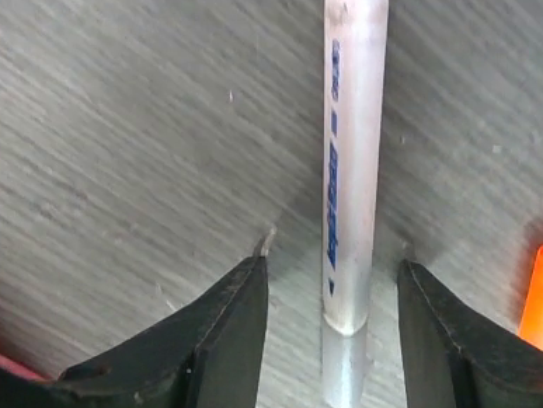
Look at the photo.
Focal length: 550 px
**Question:** Which one's further back, the point at (x=201, y=320) or the point at (x=264, y=307)?
[A] the point at (x=201, y=320)
[B] the point at (x=264, y=307)
**Answer:** [B]

**Question:** Which is closer to where the photo was taken from, the point at (x=540, y=267) or the point at (x=184, y=316)?
[A] the point at (x=540, y=267)
[B] the point at (x=184, y=316)
**Answer:** [B]

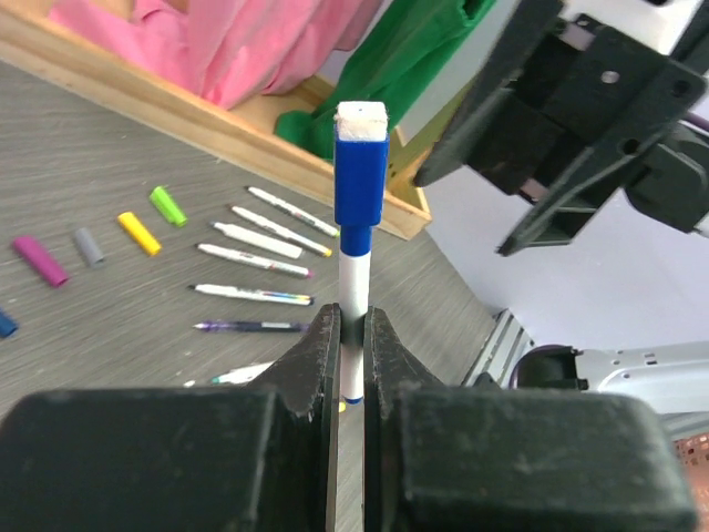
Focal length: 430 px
**Question:** Which one's further back, the point at (x=465, y=238) or the point at (x=271, y=333)?
[A] the point at (x=271, y=333)
[B] the point at (x=465, y=238)
**Answer:** [B]

**Question:** Which is closer to where the photo was taken from, the point at (x=603, y=234) or the point at (x=12, y=249)?
[A] the point at (x=603, y=234)
[B] the point at (x=12, y=249)
**Answer:** [B]

